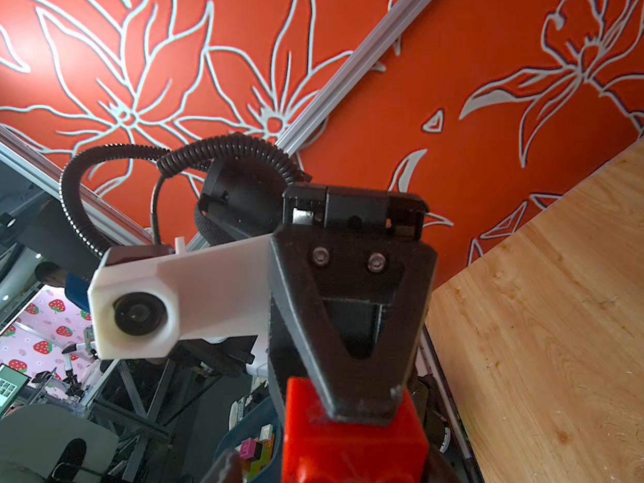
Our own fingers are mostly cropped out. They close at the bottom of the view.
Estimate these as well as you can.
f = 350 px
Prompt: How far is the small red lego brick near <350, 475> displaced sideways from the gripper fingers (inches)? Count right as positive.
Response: 0.2

